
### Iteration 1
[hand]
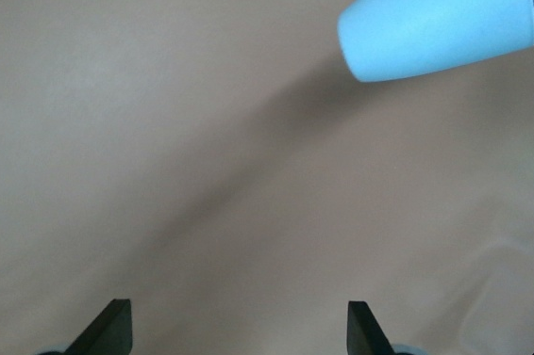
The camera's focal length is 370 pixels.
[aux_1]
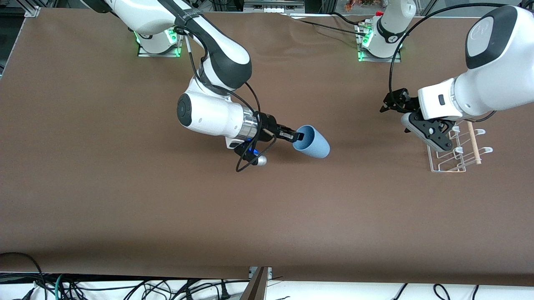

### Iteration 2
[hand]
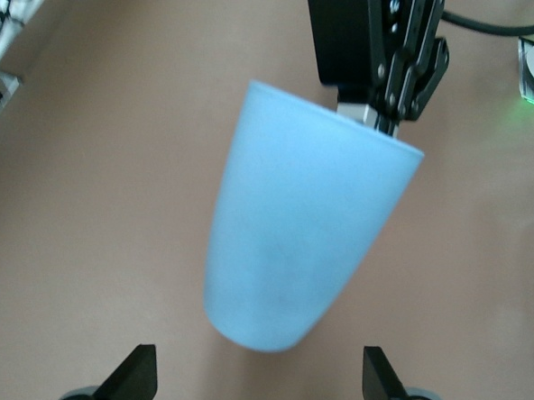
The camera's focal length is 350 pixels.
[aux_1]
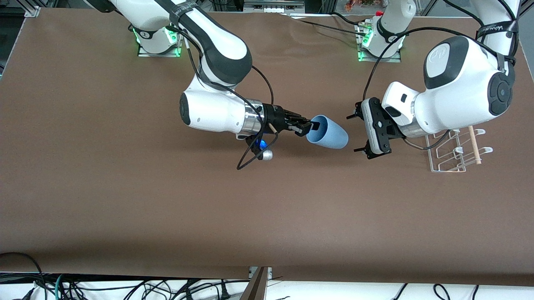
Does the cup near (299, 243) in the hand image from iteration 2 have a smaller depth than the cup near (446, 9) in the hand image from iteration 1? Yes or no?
yes
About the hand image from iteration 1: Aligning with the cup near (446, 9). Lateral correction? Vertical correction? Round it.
right: 0.13 meters / up: 0.16 meters
